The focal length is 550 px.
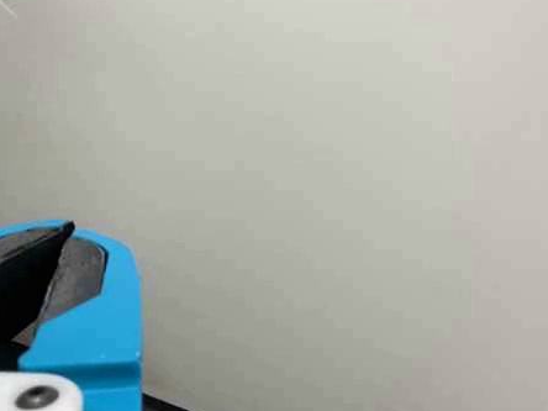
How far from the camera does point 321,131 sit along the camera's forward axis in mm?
890

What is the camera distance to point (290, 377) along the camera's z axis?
3.024 feet

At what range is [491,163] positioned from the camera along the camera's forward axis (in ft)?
2.902

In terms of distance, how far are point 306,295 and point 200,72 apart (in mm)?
401

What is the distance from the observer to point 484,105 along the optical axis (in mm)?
878

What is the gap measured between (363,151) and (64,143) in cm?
49.0

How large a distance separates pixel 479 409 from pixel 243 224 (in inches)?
18.63

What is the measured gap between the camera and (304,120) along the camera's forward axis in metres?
0.890

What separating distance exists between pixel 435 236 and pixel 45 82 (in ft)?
2.232

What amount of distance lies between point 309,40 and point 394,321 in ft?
1.531

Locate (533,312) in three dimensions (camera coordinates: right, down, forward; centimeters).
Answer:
(40.1, 16.6, 90.1)

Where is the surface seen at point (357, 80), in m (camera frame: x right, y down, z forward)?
(0.130, -0.195, 0.882)

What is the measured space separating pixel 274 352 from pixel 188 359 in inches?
5.71

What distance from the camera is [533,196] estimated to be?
88.7cm

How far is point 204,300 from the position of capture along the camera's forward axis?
91.8 centimetres

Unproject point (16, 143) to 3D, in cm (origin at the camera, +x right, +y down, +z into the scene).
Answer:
(-43.3, -10.4, 91.0)

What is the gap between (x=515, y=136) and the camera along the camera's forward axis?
0.880 m

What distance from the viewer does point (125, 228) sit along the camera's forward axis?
3.000 ft
